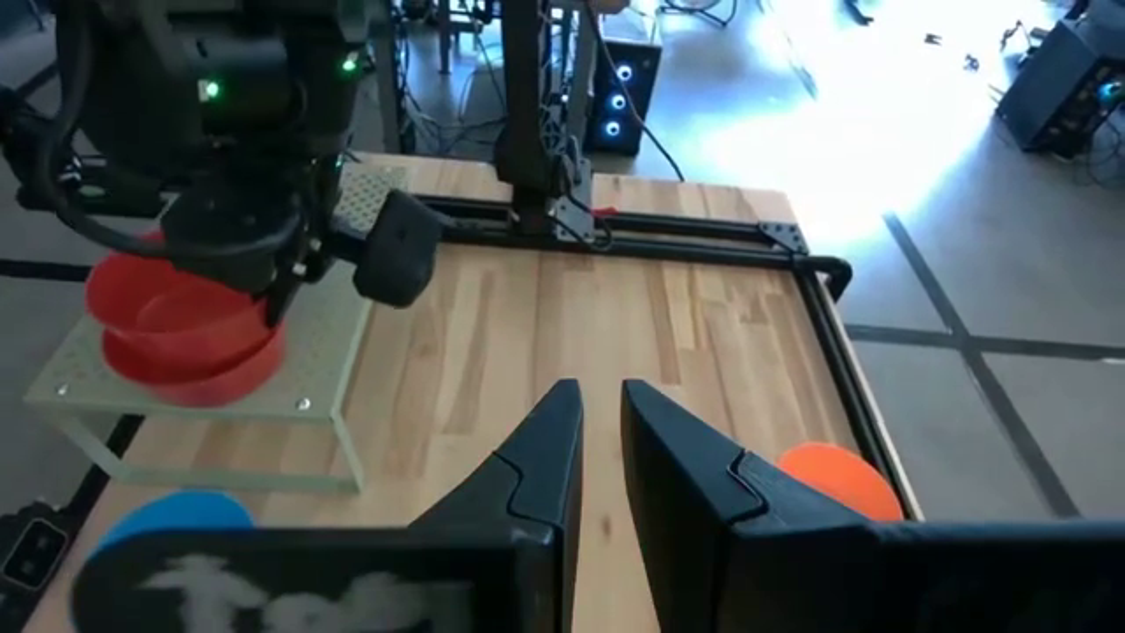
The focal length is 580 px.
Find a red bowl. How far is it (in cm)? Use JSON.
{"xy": [188, 340], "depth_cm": 36.2}
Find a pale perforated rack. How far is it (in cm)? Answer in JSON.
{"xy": [79, 394], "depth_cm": 40.6}
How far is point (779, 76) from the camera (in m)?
3.24
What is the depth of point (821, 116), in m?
2.96
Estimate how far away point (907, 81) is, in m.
3.39
